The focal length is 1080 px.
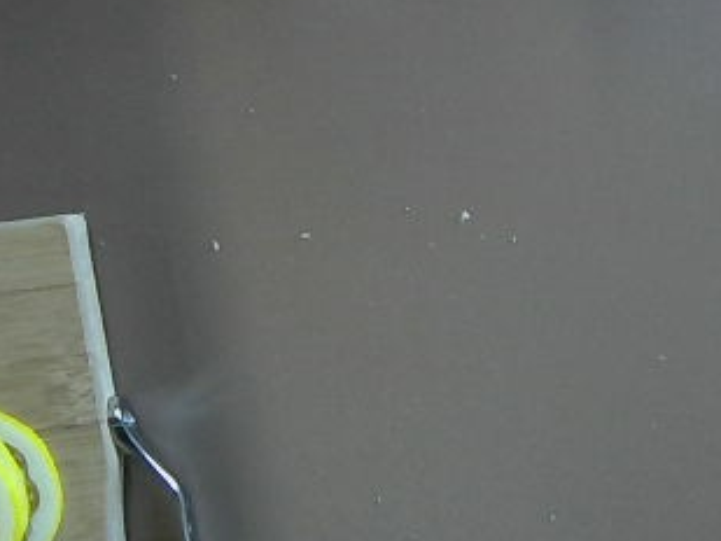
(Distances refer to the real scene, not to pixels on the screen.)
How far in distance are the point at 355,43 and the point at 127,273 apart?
0.346 feet

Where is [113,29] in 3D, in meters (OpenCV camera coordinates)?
(-0.078, -0.077, 0.345)

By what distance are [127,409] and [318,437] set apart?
0.063 metres

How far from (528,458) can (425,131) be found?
0.115 meters

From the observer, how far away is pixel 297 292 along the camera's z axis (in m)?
0.358

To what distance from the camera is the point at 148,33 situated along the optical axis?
1.132 ft

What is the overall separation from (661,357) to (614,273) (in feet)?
0.108

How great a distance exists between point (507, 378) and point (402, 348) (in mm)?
37

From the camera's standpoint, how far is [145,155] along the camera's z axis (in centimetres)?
35.2

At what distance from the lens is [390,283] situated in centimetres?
35.6

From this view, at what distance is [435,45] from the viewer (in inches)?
13.46

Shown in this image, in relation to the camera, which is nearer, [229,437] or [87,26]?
[87,26]

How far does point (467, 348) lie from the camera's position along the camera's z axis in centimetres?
35.9

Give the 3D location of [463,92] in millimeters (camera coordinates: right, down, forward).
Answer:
(33, -58, 344)

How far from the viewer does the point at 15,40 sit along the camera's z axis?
34.7 centimetres

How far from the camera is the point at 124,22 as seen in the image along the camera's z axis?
13.57 inches

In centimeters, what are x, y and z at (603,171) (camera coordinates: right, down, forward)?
(7.9, -3.2, 34.7)

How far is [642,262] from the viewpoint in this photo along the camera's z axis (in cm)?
35.2

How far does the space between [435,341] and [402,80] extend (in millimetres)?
87

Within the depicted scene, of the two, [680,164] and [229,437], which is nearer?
[680,164]
